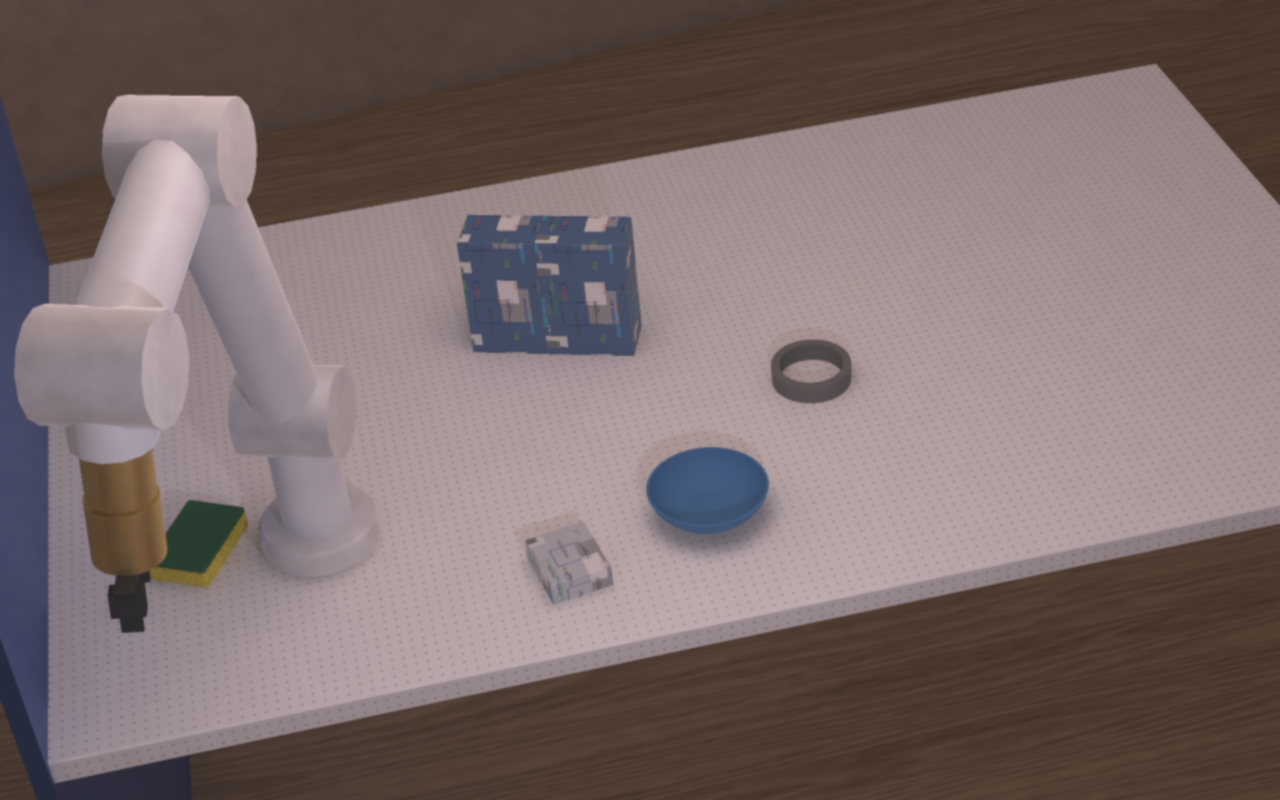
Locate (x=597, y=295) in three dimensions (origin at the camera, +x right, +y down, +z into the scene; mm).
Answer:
(-51, -125, 2570)

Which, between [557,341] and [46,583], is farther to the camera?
[557,341]

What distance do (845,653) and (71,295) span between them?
4.491 feet

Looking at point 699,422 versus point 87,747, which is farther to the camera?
point 699,422

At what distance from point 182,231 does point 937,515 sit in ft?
2.997

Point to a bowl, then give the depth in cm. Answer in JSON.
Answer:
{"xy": [707, 489], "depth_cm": 240.3}

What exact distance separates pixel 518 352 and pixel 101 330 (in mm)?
964

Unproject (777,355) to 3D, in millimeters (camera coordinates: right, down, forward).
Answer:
(164, -53, 2558)

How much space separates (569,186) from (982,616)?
3.548ft

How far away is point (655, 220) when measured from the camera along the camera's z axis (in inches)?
112.43

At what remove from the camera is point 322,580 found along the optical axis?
2.339 meters

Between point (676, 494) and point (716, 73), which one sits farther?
point (716, 73)

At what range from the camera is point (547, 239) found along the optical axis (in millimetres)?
2544

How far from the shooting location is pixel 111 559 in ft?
5.994

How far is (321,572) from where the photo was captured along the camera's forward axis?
2335 millimetres

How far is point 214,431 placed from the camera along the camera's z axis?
2565 millimetres

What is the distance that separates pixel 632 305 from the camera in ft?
8.510

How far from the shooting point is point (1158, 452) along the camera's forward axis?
7.873ft
